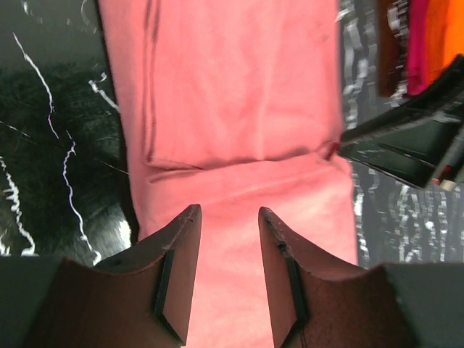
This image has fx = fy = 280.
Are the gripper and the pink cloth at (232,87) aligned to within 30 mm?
Yes.

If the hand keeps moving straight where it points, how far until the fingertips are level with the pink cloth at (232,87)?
Looks like 102 mm.

